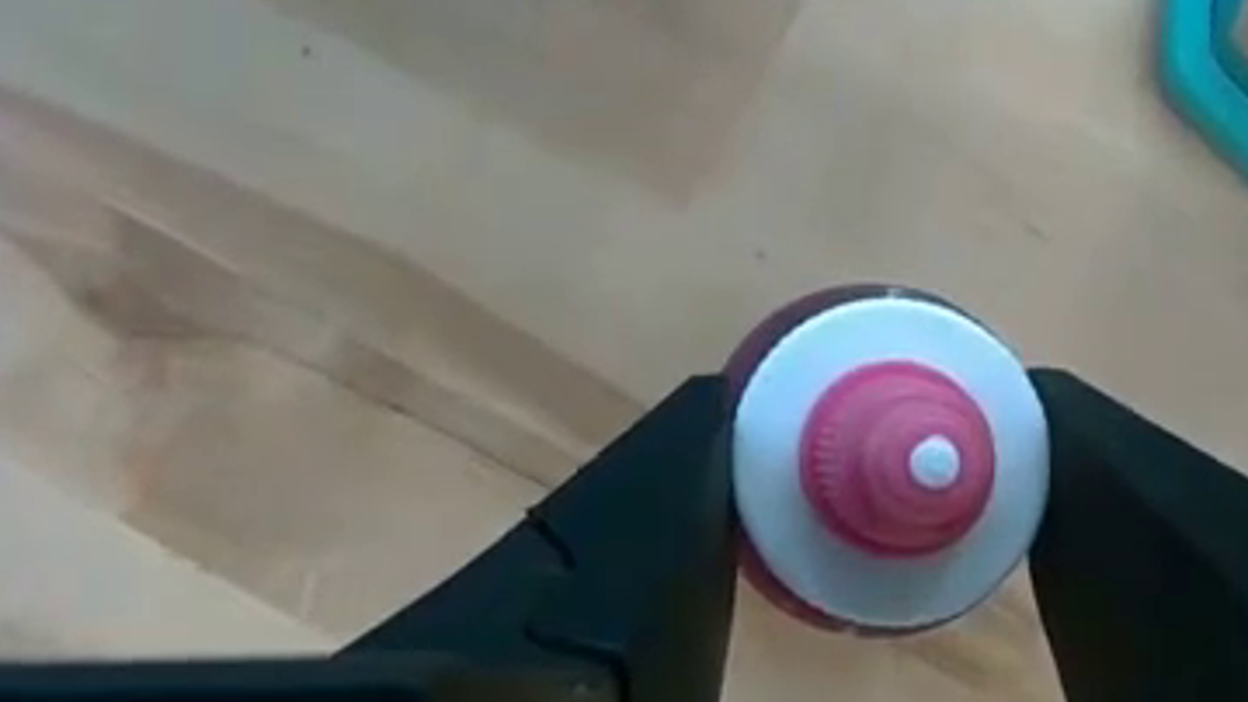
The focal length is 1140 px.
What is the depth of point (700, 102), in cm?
19.6
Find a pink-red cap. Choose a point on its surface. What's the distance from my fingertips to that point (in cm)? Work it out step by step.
Where the fingertips would meet: at (905, 438), depth ~ 10.9 cm
Pink-red cap: at (888, 474), depth ~ 9.0 cm
Ahead = object depth - fingertip depth = 9.0 - 10.9 = -1.9 cm
Right of the fingertips ~ -0.3 cm
Down from the fingertips ~ 0.0 cm
Total distance = sqrt(ahead**2 + right**2 + down**2) = sqrt((-1.9)**2 + (-0.3)**2 + 0.0**2) = 1.9 cm
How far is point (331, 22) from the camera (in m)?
0.199
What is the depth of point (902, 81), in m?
0.197
